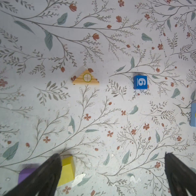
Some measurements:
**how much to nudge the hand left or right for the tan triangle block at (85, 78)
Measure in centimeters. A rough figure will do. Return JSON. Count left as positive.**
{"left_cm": 6}

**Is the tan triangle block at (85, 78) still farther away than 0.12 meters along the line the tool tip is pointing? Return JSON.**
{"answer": true}

